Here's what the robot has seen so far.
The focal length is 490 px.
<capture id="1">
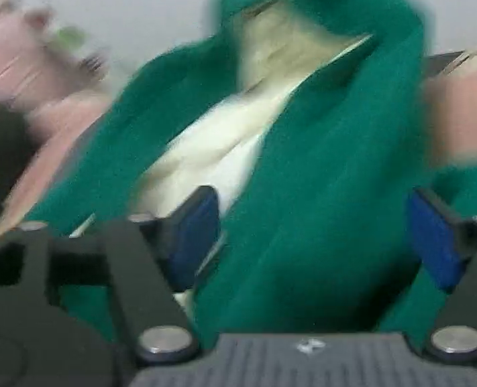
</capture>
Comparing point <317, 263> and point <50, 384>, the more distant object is point <317, 263>.
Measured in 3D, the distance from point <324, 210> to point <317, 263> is 2.4 centimeters.
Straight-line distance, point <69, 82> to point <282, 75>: 151.7 centimeters.
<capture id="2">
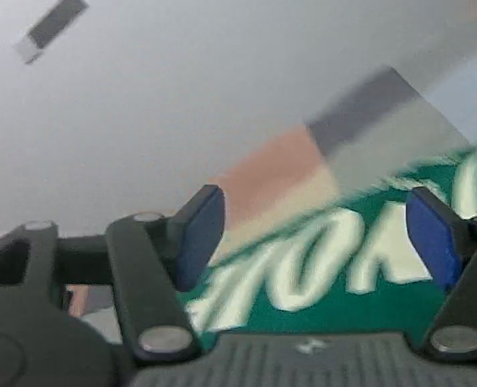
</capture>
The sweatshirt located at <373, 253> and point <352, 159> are 30.4 centimeters apart.
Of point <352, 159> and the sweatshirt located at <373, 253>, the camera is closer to the sweatshirt located at <373, 253>.
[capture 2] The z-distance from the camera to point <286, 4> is 156.1 centimeters.
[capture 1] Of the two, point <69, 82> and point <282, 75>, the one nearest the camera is point <282, 75>.
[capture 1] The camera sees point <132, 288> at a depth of 7.5 centimeters.
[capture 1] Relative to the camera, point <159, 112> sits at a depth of 34.4 centimeters.
